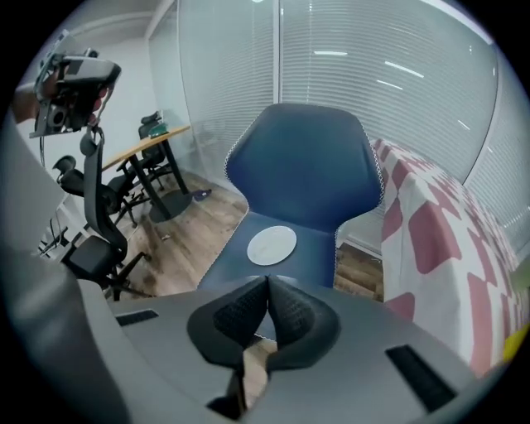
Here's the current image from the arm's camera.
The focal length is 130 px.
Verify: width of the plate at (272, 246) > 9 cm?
yes
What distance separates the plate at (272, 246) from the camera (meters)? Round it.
0.43 m
